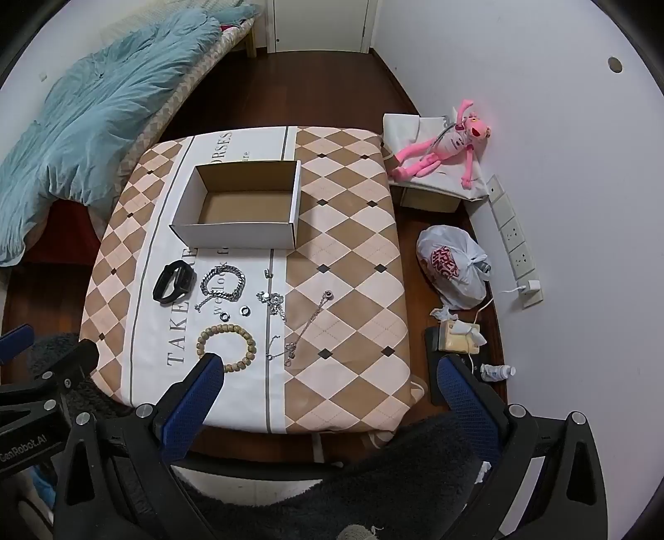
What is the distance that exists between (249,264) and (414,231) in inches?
28.67

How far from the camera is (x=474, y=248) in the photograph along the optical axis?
0.717 metres

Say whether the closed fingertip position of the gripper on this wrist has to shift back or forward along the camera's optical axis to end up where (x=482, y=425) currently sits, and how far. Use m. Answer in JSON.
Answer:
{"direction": "back", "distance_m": 0.063}

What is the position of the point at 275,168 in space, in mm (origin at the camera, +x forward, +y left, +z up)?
(366, 85, 177)

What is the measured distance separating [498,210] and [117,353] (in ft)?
3.419

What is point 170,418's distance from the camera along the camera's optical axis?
6.3 centimetres

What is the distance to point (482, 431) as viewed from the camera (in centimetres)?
6.5

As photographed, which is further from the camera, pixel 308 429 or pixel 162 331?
pixel 162 331

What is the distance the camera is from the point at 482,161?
2.365ft

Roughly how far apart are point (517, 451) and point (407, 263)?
87.0 cm

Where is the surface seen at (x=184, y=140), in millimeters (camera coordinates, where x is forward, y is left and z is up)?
(464, 345, 335)

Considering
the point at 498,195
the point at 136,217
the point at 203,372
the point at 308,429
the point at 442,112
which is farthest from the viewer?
the point at 442,112

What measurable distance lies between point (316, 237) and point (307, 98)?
135.4cm

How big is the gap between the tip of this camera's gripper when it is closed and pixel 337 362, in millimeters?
204

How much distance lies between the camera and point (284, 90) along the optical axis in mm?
1284

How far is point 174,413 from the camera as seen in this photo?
65 millimetres

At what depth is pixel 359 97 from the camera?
1.289 m

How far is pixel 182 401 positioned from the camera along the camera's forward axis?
2.83 inches

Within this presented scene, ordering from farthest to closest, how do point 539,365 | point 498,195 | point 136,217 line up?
point 498,195 > point 539,365 > point 136,217

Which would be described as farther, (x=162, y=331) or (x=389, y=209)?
(x=389, y=209)

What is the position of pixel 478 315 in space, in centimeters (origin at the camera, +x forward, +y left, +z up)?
(80.5, -53.3, -11.9)

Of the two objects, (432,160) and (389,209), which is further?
(432,160)

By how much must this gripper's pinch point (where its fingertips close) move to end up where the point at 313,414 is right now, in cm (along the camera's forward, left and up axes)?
(16.6, 2.2, -13.1)

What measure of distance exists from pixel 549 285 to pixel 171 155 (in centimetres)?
99.2

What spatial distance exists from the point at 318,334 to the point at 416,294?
59.4 cm

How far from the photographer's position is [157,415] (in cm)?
6.2

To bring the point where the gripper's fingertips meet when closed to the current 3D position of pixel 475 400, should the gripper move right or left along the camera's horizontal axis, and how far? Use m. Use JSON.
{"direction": "right", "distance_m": 0.050}
